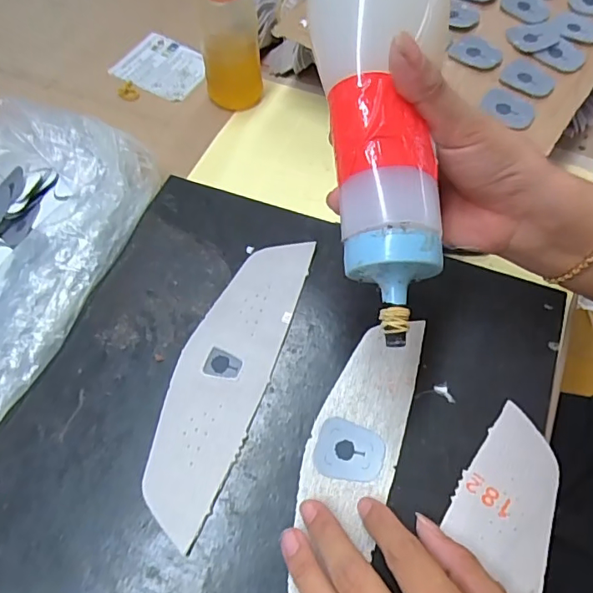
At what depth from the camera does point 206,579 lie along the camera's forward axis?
26.5 centimetres

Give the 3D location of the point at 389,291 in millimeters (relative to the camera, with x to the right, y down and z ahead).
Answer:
(43, -2, 231)

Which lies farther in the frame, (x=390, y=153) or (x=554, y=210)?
(x=554, y=210)

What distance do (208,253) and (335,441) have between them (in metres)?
0.158

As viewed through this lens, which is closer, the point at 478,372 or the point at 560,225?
the point at 560,225

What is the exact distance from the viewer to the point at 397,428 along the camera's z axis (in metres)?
0.298

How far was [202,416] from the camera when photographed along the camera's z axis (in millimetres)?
303

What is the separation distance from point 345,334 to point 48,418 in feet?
0.625

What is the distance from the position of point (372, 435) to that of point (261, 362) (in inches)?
3.21

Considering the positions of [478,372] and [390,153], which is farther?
[478,372]

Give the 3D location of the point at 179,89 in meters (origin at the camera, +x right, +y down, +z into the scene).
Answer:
(-0.111, -0.197, 0.480)

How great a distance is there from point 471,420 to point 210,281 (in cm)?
19.1

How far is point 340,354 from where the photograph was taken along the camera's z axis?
32.3 centimetres

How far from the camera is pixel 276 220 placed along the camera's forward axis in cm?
37.4

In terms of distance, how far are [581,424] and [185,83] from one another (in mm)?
499

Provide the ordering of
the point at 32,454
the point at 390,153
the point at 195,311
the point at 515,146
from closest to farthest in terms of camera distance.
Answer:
1. the point at 390,153
2. the point at 515,146
3. the point at 32,454
4. the point at 195,311

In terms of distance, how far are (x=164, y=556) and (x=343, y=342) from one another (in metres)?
0.160

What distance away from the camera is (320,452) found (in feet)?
0.956

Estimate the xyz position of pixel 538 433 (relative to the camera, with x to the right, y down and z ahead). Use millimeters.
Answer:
(141, 80, 295)

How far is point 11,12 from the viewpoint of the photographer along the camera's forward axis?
1.798 feet

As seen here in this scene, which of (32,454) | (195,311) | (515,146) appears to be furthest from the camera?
(195,311)

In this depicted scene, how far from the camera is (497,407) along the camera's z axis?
0.304 m

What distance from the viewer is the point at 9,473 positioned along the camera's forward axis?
0.953 ft
